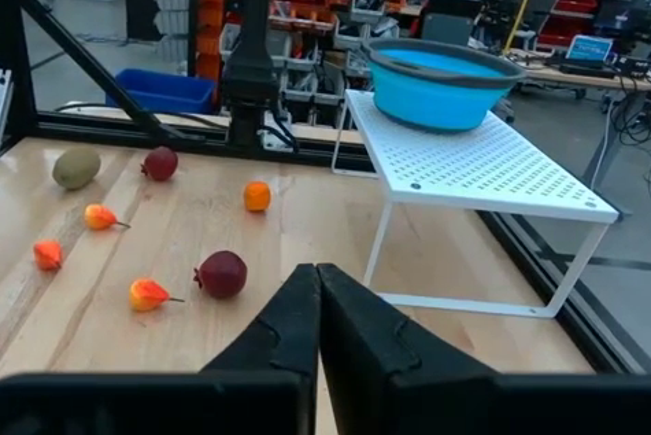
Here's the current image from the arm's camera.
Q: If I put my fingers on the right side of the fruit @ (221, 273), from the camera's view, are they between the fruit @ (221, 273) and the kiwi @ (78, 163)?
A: no
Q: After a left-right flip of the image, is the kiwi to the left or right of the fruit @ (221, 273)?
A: right
